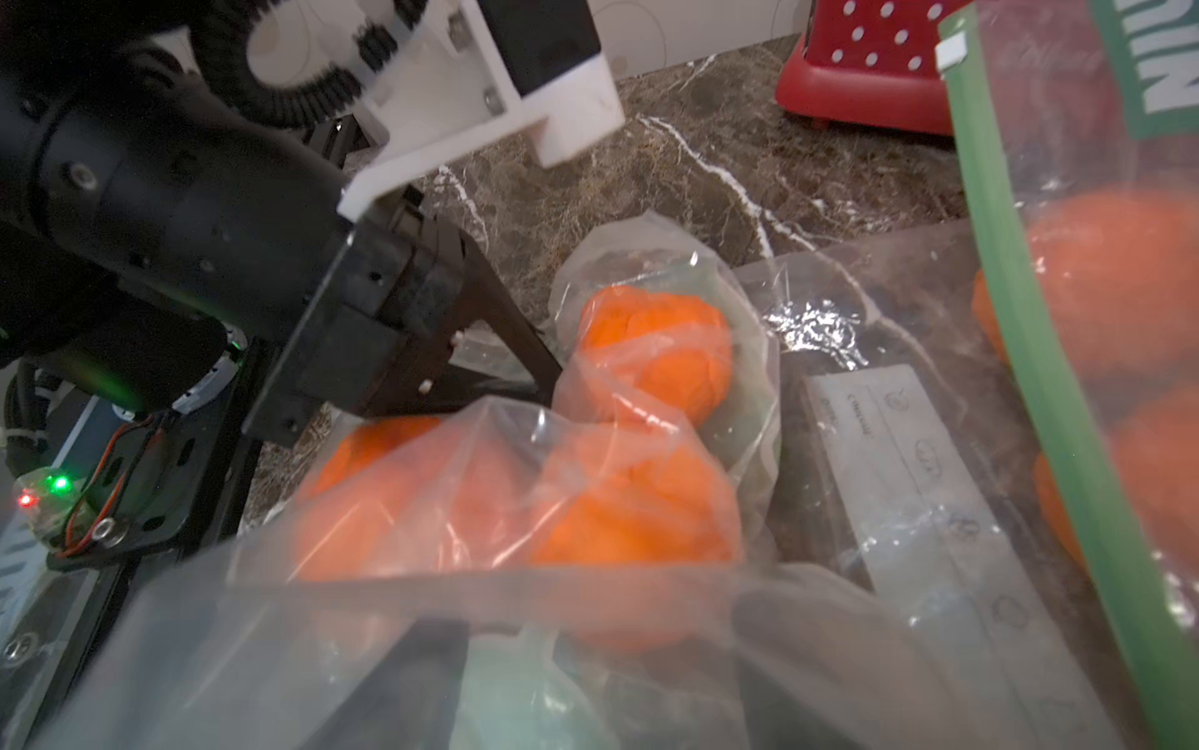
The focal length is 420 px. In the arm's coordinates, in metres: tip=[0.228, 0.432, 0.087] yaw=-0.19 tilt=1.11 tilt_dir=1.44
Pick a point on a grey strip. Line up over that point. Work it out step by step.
Grey strip: pixel (909, 481)
Spot straight below the gripper: (625, 649)
Offset right in the image ≈ 0.118 m
Offset up in the image ≈ 0.053 m
Image right, in the arm's axes = (cos(yaw), sin(yaw)) = (cos(-0.19), sin(-0.19)) = (0.982, -0.189)
Image up, in the arm's axes = (-sin(yaw), cos(yaw)) = (0.189, 0.982)
Move = offset right * image right + offset up * image up = 0.118 * (0.982, -0.189) + 0.053 * (0.189, 0.982) = (0.126, 0.030) m
New position = tip + move = (0.228, 0.432) + (0.126, 0.030) = (0.354, 0.462) m
Distance to move = sqrt(0.126^2 + 0.030^2) = 0.130 m
Already lined up (within 0.02 m)? 0.130 >= 0.02, so no
